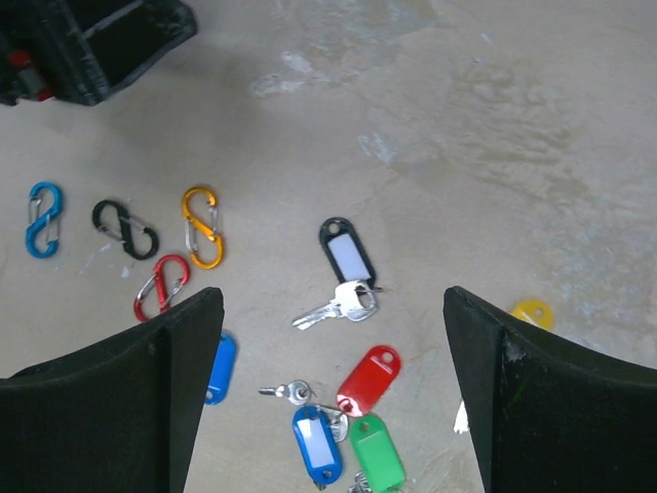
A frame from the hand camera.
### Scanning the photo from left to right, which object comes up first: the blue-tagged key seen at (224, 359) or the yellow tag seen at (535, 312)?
the blue-tagged key

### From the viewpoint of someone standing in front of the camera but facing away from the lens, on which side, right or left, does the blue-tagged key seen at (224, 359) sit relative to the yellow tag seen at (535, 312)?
left

